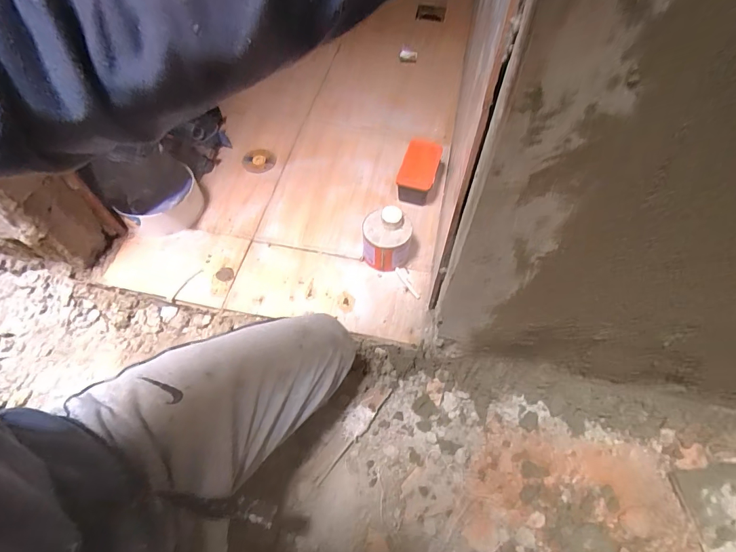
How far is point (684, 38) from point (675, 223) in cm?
18.7

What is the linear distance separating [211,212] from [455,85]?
0.864 meters

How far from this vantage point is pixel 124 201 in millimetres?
893

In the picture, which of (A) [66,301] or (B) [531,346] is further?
(A) [66,301]

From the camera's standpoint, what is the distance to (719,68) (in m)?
0.267

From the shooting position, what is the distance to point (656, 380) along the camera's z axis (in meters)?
0.712

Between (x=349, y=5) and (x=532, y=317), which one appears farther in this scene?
(x=532, y=317)

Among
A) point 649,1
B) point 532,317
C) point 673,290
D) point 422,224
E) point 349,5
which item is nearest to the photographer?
point 349,5

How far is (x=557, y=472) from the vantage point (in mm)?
683

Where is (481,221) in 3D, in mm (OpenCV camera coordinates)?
(122, -59, 444)

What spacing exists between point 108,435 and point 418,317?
547mm

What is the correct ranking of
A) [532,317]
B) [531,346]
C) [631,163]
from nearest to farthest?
[631,163] → [532,317] → [531,346]

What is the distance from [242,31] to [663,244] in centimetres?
42.7

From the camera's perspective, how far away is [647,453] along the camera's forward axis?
0.707 m

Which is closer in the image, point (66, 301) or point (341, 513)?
point (341, 513)

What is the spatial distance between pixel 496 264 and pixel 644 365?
0.365 meters

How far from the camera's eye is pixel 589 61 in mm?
279

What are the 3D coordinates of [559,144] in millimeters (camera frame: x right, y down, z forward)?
(158, -109, 341)

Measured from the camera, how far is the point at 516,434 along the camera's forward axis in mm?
717

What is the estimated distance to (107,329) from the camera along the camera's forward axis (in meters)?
0.862

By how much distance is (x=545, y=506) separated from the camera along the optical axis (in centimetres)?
64.6

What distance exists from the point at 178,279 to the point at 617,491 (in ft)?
2.962

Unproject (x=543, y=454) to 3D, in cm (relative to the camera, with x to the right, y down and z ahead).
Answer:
(29.6, 30.2, 70.1)
